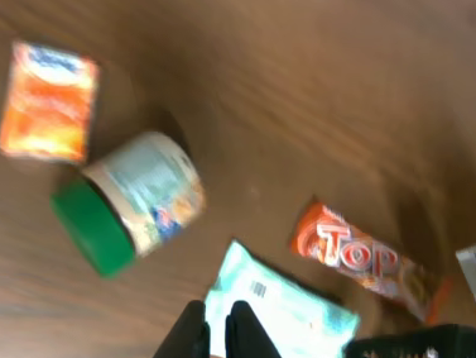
(1) If this photo were flipped upside down, would the green packet near (309,327) appear below the green lid near (91,222)?
Solution: No
(2) Is it false or true that the green lid near (91,222) lies on the side of the green packet near (309,327) opposite the left?
Solution: False
(3) To pass between the green packet near (309,327) and the green lid near (91,222) without going around either, which side of the green lid near (91,222) should the fingers skim past, right or left?
Solution: Right
